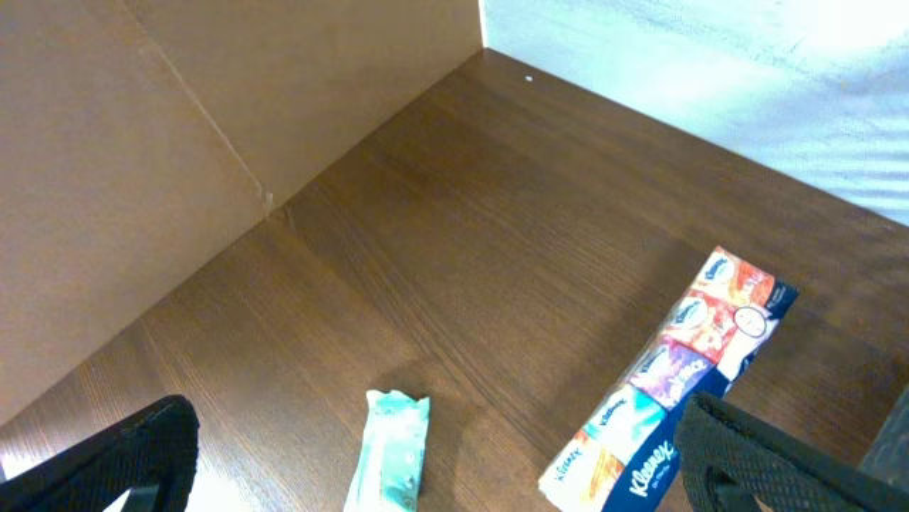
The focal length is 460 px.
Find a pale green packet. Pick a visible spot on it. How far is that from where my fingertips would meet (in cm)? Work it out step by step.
Where the fingertips would meet: at (451, 420), depth ≈ 9.5 cm
Pale green packet: at (384, 491), depth ≈ 36.5 cm
Forward = object depth − fingertip depth = 36.5 − 9.5 = 27.0 cm
Right of the fingertips ≈ -5.6 cm
Down from the fingertips ≈ 15.2 cm
Straight-line distance = √(forward² + right² + down²) = √(27.0² + (-5.6)² + 15.2²) = 31.5 cm
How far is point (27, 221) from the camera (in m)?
0.414
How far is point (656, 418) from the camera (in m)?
0.347
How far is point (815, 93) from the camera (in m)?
0.441
